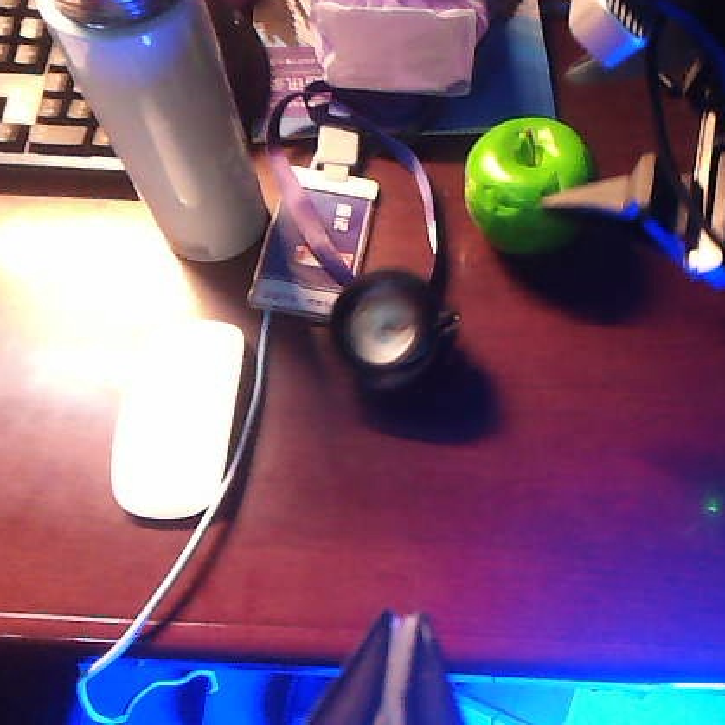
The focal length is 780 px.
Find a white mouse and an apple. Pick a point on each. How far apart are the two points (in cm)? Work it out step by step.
White mouse: pixel (170, 455), depth ~ 41.4 cm
Apple: pixel (530, 158), depth ~ 45.3 cm
Difference in the image plane ~ 25.3 cm
Depth difference = 45.3 - 41.4 = 3.9 cm
Distance = sqrt(difference in the image plane**2 + depth difference**2) = sqrt(25.3**2 + 3.9**2) = 25.6 cm
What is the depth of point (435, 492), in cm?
42.3
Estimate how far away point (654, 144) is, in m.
0.547
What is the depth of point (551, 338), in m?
0.471
